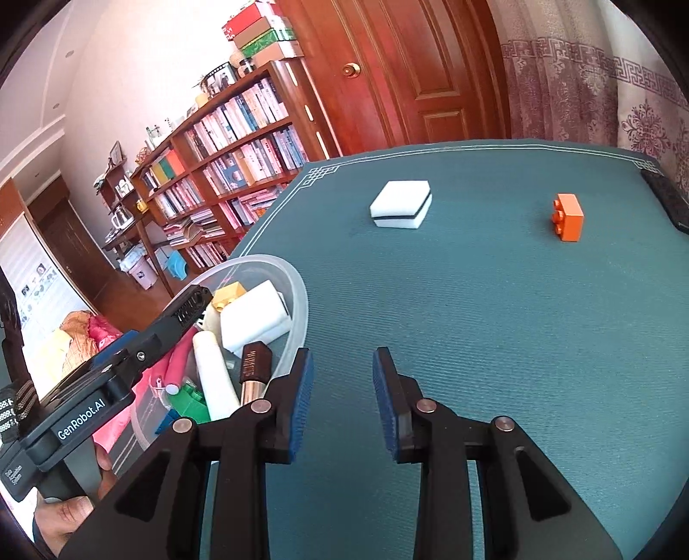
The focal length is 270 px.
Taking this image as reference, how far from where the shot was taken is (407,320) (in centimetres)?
19.0

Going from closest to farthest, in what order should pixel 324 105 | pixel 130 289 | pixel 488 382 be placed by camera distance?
pixel 488 382
pixel 324 105
pixel 130 289

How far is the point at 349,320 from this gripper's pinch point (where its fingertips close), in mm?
82

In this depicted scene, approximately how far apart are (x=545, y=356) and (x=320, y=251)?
239mm

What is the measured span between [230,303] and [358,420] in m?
0.159

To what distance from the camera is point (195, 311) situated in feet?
0.730

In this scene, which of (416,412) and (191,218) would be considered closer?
(416,412)

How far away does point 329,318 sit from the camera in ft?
0.719

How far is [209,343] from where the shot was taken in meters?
0.204

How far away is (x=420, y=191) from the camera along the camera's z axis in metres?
0.247

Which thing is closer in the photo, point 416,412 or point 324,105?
point 416,412

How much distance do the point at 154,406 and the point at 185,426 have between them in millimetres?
221

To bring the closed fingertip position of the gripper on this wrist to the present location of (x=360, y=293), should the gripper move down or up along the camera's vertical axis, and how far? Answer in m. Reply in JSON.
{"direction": "up", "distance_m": 0.032}

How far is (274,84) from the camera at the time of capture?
83.5 centimetres

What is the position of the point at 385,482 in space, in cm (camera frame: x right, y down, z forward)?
(2.6, 11.1, 11.9)

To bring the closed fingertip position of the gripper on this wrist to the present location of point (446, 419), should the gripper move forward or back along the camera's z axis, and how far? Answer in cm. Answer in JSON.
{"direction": "back", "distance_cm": 5.9}

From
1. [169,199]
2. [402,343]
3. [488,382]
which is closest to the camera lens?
[488,382]

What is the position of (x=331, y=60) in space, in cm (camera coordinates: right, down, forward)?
(-3.5, -93.8, 79.6)

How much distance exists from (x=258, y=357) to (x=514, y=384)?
0.591 ft

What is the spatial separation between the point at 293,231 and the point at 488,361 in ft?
0.936

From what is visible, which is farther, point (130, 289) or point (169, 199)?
point (130, 289)

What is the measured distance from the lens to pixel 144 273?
93.02 inches

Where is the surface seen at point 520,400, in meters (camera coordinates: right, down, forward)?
(0.107, 0.067, 0.119)

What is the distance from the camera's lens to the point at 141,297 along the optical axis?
7.698 feet

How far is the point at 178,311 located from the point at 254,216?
1.367 m

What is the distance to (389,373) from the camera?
0.098 metres

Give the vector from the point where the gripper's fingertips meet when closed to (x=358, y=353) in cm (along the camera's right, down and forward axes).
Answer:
(1.2, 1.1, 5.7)
